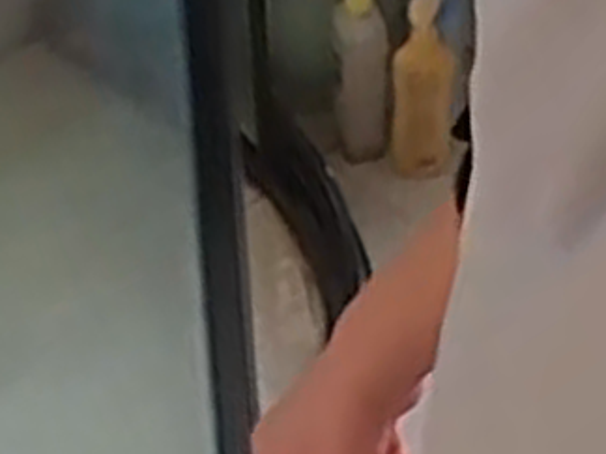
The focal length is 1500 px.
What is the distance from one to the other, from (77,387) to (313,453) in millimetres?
962

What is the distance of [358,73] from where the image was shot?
1.706 metres

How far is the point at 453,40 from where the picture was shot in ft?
5.296

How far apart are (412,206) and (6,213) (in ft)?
1.518

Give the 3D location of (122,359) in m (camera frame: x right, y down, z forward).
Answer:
(-0.196, 0.145, 1.623)

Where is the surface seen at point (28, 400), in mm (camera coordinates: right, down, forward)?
(-296, 189, 1604)

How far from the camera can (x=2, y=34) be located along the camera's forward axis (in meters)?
1.800

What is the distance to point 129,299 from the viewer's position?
167.5 centimetres

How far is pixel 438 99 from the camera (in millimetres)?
1655

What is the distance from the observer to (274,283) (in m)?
1.739

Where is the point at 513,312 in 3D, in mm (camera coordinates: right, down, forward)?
(40, 16, 291)

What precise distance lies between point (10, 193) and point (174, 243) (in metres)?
0.201

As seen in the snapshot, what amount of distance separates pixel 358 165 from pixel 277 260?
0.149m

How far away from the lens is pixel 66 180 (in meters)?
1.741

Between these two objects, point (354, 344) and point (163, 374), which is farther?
point (163, 374)

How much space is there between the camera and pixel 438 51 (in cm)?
161.0

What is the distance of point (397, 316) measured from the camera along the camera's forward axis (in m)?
0.636

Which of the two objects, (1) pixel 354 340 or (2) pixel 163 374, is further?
(2) pixel 163 374

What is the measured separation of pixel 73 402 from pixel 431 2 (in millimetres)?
570

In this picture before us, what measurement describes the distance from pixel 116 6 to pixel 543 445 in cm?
143.6
